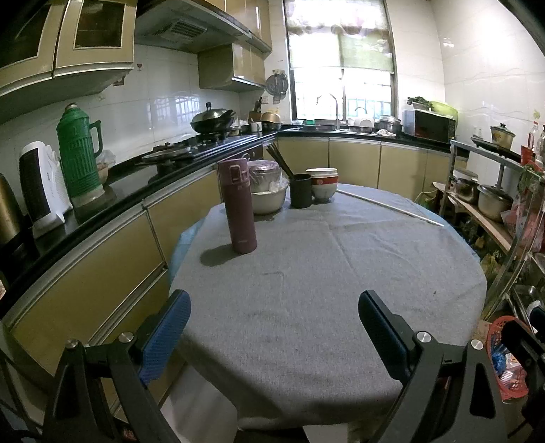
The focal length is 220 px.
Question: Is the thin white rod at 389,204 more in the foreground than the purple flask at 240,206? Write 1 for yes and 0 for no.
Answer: 0

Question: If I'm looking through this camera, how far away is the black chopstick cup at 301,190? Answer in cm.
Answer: 71.6 cm or so.

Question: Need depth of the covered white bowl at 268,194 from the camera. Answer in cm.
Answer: Looks like 65.1 cm.

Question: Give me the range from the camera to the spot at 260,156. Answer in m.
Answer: That's 1.392 m.

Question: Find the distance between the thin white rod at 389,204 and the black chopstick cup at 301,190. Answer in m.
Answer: My estimate is 0.345 m.

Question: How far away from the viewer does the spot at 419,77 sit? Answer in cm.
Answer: Depth: 146.6 cm.

